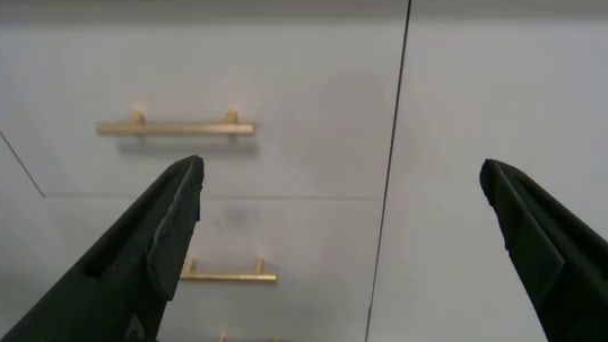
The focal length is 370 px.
**I'd like the distance from the camera to the surface at (555, 174).**
14.2 inches

**Do you think the surface at (452, 172) or the surface at (445, 25) is closer to the camera?**
the surface at (445, 25)

**How far is the surface at (353, 85) from me, looking through this camera?**
12.2 inches

**From the surface at (445, 25), how far is the surface at (555, 174)?**
8.1 inches

